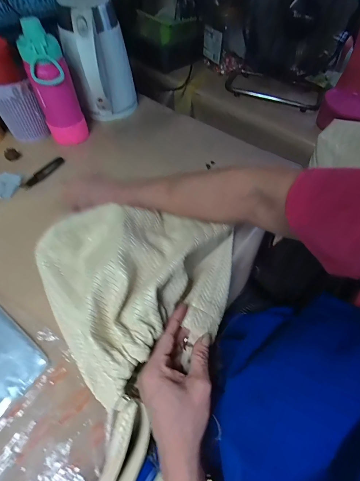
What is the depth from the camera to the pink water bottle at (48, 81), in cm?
51.9
